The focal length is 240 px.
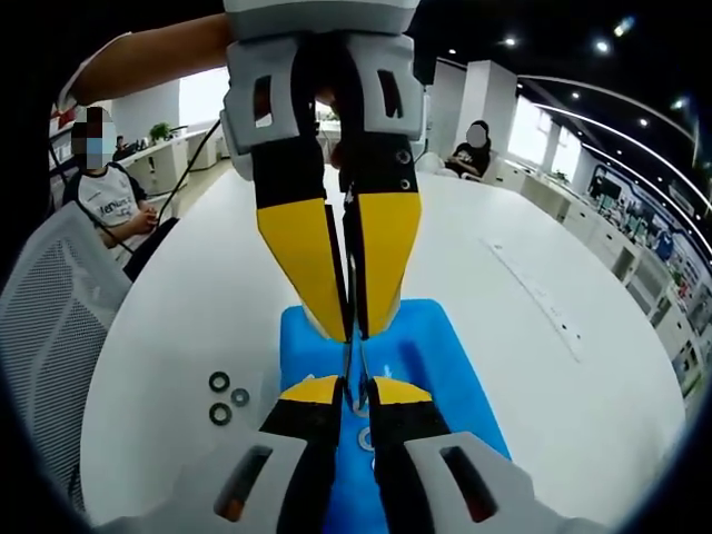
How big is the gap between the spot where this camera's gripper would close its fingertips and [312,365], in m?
0.069

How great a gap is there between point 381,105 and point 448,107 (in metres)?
4.861

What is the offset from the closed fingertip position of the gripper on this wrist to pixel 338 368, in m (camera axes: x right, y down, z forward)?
(-0.020, 0.016, 0.054)

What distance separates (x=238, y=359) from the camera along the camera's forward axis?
17.3 cm

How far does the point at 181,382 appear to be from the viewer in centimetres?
14.2

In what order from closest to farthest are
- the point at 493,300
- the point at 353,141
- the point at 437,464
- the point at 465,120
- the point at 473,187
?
1. the point at 437,464
2. the point at 353,141
3. the point at 493,300
4. the point at 473,187
5. the point at 465,120

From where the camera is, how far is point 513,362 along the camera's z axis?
197 mm

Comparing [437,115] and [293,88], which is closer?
[293,88]

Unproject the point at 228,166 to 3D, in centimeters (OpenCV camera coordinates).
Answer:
(-225.0, -183.4, 334.3)

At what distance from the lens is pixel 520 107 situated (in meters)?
2.988

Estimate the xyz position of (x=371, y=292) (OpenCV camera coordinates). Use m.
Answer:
(0.004, 0.006, 0.075)

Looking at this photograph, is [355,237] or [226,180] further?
[226,180]

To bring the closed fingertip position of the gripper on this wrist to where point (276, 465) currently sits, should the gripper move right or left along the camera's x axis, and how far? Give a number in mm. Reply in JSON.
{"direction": "left", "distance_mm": 26}

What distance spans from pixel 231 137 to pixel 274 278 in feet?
0.689

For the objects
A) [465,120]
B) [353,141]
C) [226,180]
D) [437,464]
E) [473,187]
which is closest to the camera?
[437,464]

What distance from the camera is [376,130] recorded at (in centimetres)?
6.9

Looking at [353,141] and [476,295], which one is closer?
[353,141]

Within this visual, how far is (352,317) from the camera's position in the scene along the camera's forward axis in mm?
80

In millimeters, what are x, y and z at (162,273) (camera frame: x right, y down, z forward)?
(-263, 1, 237)

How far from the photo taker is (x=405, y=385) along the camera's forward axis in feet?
0.303

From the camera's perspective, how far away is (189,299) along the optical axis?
21.3 centimetres

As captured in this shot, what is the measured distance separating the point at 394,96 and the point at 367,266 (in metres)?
0.066

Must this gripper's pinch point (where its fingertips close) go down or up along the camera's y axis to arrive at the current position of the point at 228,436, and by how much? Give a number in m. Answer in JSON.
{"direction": "down", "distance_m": 0.057}

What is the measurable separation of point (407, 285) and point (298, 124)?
0.765 feet

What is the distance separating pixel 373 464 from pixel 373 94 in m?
0.199

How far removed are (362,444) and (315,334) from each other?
0.296ft

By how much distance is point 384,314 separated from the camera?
0.252ft
